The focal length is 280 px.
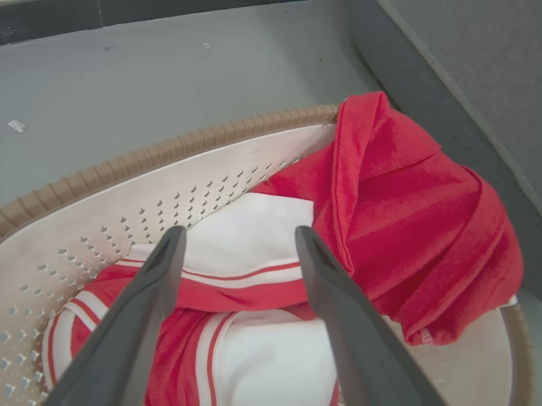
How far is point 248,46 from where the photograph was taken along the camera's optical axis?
1.403 feet

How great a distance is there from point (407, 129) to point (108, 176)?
0.178 meters

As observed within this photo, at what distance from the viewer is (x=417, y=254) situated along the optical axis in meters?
0.194

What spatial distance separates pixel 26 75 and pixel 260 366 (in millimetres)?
392

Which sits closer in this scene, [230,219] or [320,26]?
[230,219]

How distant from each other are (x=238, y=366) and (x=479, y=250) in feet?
0.566

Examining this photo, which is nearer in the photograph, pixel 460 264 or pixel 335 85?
pixel 460 264

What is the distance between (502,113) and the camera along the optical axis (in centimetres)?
28.8

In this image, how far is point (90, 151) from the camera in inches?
11.16

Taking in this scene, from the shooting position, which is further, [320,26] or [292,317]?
[320,26]

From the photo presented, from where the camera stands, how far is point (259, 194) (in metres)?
0.233

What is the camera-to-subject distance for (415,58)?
0.330 m

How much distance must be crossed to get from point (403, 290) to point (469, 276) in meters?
0.047

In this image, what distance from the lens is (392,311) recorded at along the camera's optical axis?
21.3cm

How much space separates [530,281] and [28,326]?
0.492m

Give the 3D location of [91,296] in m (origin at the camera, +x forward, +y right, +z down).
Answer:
(0.177, -0.121, 0.064)

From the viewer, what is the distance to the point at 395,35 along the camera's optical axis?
13.20 inches

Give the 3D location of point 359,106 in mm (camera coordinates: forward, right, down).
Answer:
(177, 55, -60)

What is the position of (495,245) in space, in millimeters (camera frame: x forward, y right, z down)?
(171, 131, 25)

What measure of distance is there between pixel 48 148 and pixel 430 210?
35.4cm

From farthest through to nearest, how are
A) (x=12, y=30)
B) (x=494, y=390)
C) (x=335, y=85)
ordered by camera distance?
1. (x=335, y=85)
2. (x=12, y=30)
3. (x=494, y=390)

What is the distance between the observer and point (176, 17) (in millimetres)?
394

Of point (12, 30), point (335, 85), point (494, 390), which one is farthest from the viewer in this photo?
point (335, 85)
